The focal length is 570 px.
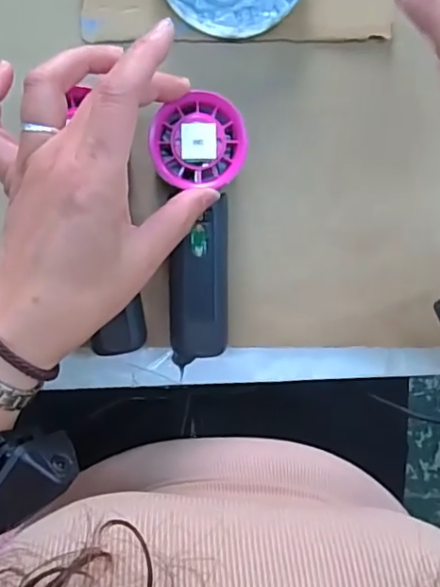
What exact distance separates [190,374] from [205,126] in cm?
16.7

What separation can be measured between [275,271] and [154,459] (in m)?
0.148

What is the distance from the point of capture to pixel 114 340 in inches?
13.96

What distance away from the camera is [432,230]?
388 mm

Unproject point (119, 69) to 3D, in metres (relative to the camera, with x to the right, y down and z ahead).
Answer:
(-0.048, -0.106, 0.270)

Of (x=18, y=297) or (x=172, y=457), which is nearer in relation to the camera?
(x=18, y=297)

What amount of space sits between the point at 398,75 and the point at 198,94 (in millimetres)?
144

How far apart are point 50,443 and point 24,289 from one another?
8.3cm

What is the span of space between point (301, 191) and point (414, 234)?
0.264ft

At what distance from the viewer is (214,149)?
33.4 cm

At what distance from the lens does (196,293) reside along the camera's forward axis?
0.355 metres

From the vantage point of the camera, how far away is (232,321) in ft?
1.309

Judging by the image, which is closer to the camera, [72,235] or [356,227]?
[72,235]

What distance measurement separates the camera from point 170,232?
1.019 feet

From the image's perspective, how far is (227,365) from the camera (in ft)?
1.310

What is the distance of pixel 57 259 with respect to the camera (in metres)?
0.267

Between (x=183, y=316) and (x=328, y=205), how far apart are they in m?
0.126

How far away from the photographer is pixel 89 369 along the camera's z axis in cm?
38.1

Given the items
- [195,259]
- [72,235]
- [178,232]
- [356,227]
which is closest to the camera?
[72,235]

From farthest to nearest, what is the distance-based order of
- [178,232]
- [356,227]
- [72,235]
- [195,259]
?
[356,227]
[195,259]
[178,232]
[72,235]

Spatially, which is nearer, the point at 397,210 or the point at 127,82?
the point at 127,82

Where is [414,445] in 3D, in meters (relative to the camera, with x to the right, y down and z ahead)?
(0.396, 0.310, 1.185)

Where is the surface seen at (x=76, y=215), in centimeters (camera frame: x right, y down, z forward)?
(-6.6, -3.6, 26.2)
